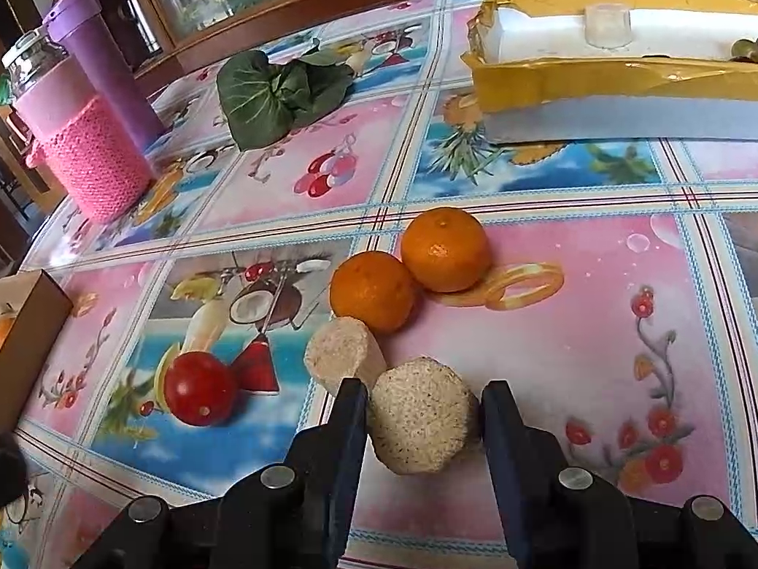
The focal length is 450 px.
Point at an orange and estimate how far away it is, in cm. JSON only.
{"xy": [445, 243], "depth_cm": 15.9}
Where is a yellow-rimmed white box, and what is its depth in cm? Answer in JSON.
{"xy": [542, 82], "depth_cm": 19.0}
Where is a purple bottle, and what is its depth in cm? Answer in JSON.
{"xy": [76, 23], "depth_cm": 31.3}
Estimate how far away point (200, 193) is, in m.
0.301
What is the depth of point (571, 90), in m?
0.190
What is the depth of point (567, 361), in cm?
14.2
